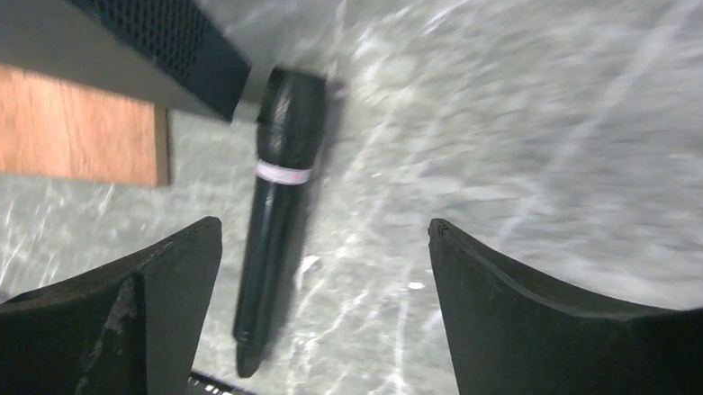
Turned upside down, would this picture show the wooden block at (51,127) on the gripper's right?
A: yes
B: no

A

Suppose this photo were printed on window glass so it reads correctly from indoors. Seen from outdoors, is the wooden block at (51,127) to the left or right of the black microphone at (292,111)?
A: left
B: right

B

